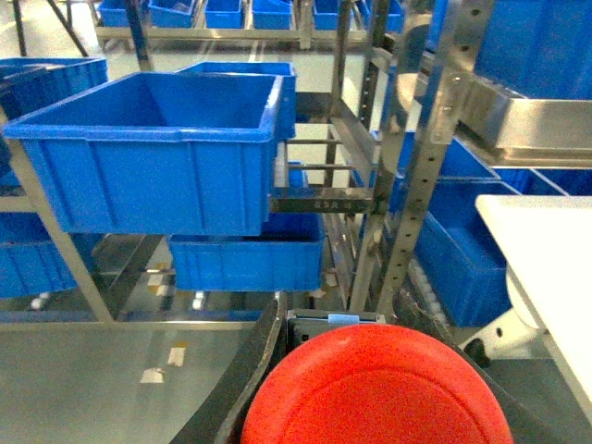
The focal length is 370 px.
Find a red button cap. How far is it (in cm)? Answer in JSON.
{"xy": [374, 388], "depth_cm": 6.2}
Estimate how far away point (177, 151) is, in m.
0.494
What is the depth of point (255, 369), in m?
0.067
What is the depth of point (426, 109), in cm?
65.0
